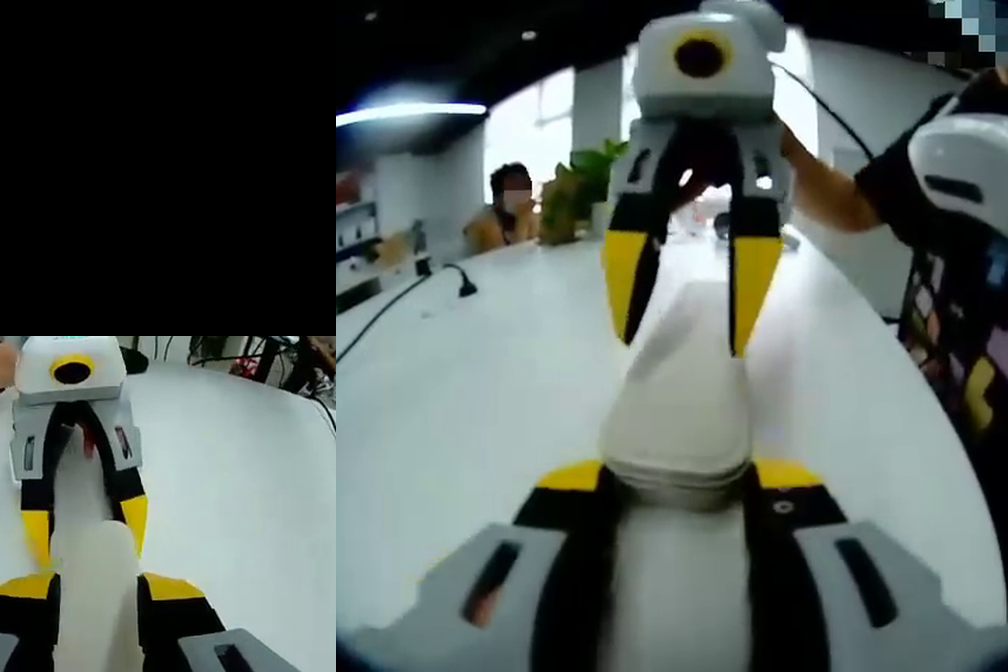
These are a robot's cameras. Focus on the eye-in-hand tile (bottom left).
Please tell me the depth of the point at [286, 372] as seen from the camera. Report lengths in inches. About 67.1 in.
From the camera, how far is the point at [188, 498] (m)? About 0.234 m.
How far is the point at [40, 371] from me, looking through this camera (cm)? 11.7 cm, roughly.
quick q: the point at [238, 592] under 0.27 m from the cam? yes
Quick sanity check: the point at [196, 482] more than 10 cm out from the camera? yes
